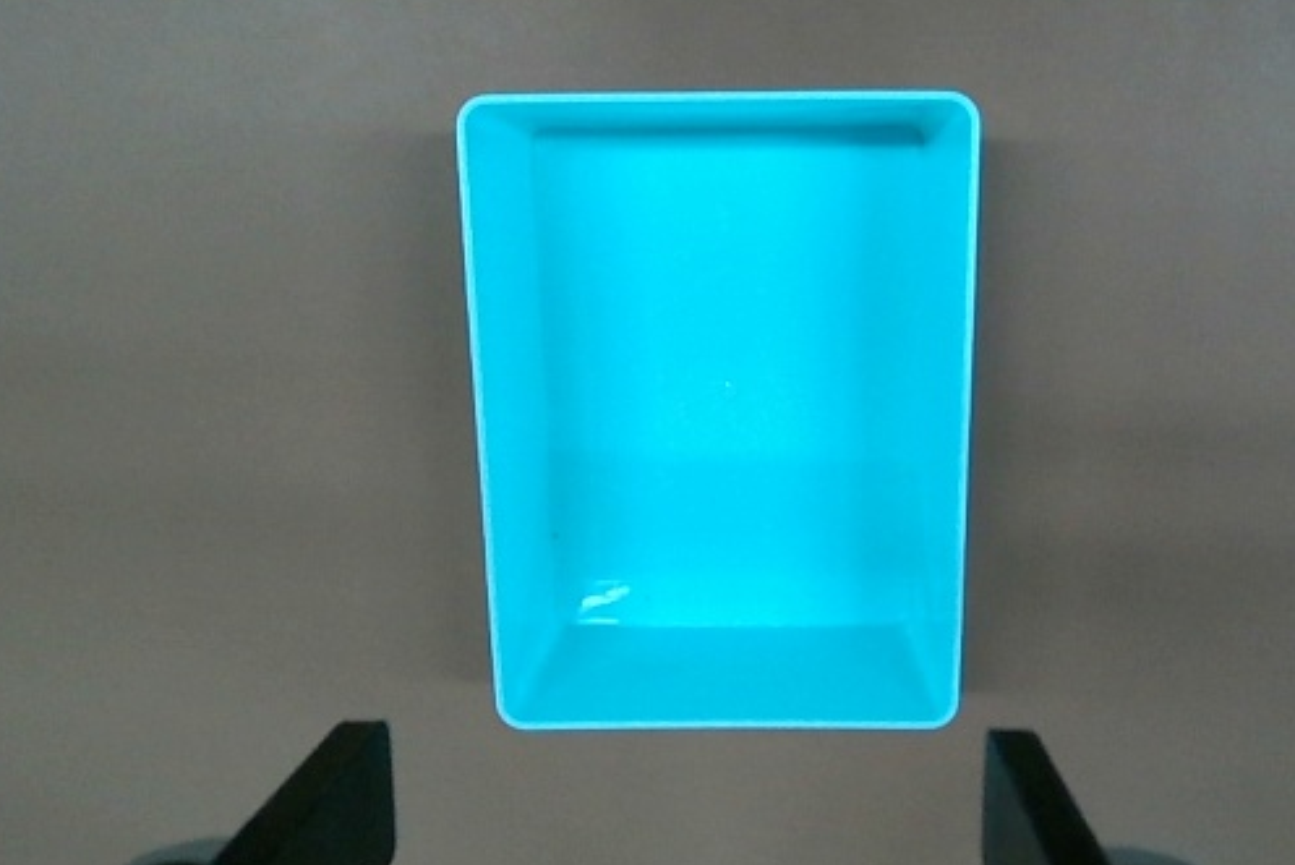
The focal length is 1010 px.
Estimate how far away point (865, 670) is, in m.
0.56
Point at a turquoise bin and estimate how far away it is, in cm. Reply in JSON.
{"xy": [719, 406], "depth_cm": 57.0}
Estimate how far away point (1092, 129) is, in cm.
53.9
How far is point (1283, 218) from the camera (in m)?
0.55
